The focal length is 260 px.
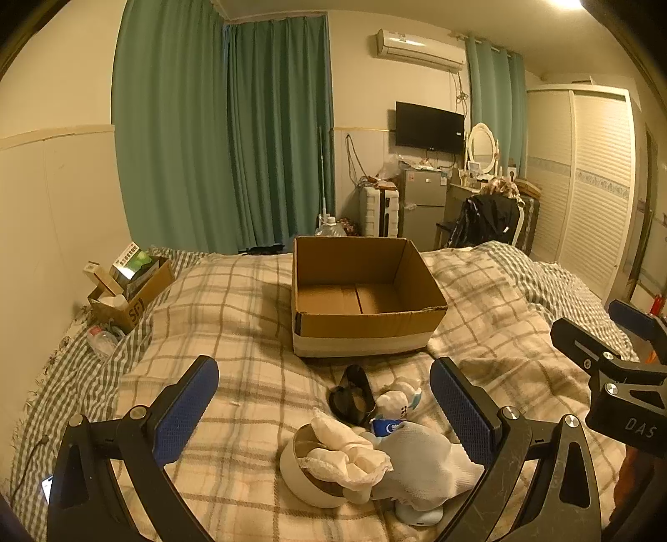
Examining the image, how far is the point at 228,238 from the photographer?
79.27 inches

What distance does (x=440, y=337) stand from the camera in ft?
1.339

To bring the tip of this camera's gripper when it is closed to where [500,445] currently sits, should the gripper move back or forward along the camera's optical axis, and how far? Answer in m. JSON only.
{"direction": "back", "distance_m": 0.081}

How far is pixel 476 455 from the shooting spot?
0.057m

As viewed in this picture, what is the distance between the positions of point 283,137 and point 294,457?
7.838 feet

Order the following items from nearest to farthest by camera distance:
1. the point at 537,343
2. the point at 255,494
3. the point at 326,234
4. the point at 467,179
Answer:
the point at 255,494, the point at 537,343, the point at 326,234, the point at 467,179

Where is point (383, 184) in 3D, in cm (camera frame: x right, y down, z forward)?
(46.9, -79.0, 186.1)

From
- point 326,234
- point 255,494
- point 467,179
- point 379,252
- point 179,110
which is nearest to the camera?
point 255,494

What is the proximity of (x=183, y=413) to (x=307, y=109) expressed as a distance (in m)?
2.438

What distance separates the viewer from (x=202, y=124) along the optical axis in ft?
4.283

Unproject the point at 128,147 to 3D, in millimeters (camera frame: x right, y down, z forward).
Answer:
(-748, -527, 661)

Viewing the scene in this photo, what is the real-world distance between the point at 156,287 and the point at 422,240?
2.019 meters

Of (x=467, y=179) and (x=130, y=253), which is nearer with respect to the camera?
(x=130, y=253)

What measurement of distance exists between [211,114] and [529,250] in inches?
127.10

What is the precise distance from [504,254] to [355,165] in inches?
75.95

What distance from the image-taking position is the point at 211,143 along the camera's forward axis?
1515 millimetres

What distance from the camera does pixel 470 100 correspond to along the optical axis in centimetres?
176.4

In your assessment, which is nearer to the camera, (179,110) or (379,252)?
(379,252)

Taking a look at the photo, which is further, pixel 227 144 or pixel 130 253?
pixel 227 144

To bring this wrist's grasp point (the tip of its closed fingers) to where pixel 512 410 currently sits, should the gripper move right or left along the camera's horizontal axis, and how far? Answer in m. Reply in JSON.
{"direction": "right", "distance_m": 0.061}

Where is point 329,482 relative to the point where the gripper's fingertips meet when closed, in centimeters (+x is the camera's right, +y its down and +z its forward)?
(0.5, 11.4, 2.1)

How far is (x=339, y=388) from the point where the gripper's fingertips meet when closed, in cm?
21.3

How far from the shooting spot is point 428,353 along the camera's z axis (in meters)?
0.382

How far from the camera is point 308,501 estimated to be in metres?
0.154

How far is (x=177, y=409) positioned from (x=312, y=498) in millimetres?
161

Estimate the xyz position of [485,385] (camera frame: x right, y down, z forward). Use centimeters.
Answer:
(20.8, 12.9, 26.5)

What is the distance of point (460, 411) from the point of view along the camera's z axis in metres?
0.073
